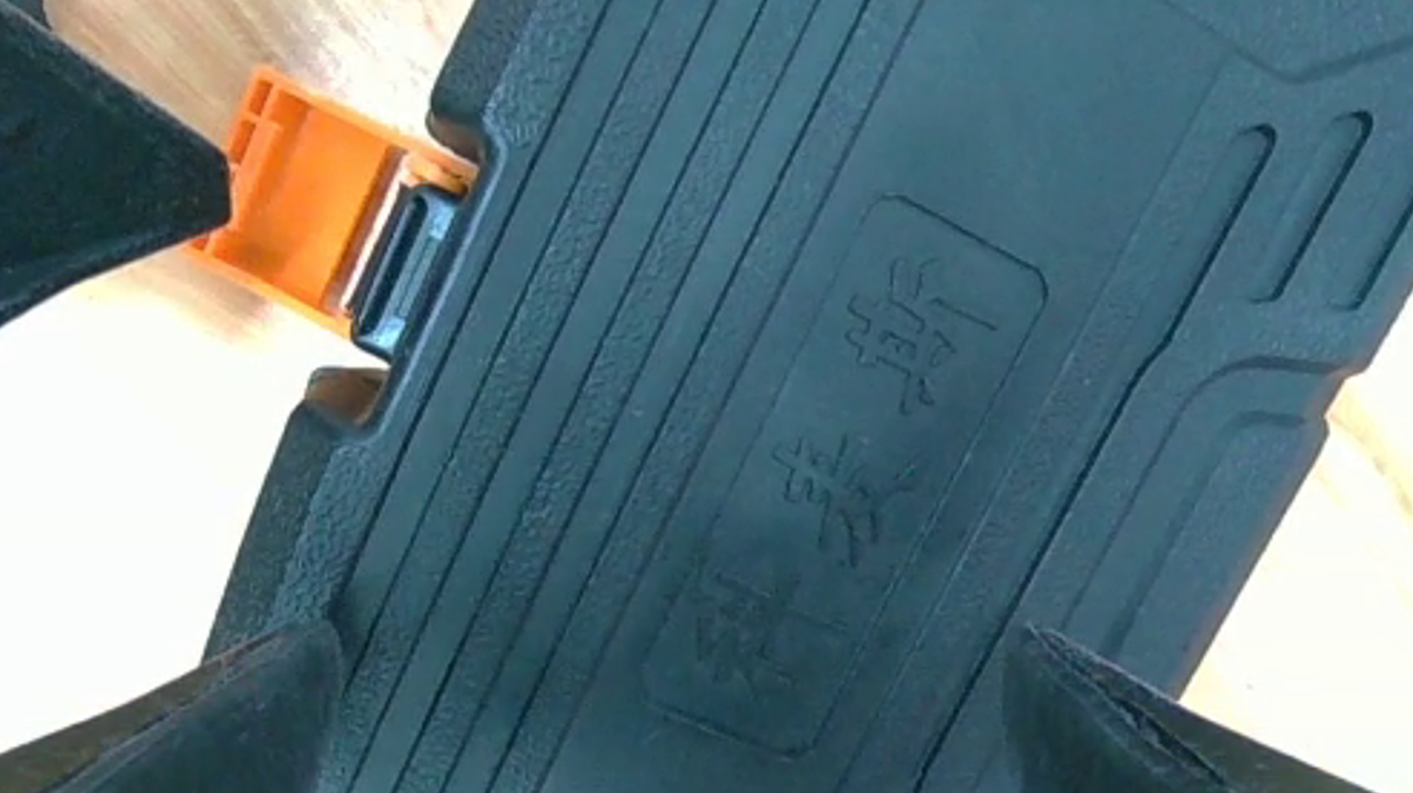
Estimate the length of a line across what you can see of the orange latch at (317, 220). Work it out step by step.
Physical span: about 3.5 cm
Endpoints: (279, 300), (366, 119)
Apparent span = sqrt((366 - 279)^2 + (300 - 119)^2) = 201 px
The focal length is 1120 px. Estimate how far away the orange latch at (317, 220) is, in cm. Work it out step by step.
Distance from the camera = focal length * physical span / apparent span = 1120 * 3.5 / 201 = 19.5 cm
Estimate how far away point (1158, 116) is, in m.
0.15
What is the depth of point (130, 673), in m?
0.22
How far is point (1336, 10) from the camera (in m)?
0.15
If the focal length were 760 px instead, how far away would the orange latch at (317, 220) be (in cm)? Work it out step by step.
Distance from the camera = focal length * physical span / apparent span = 760 * 3.5 / 201 = 13.2 cm
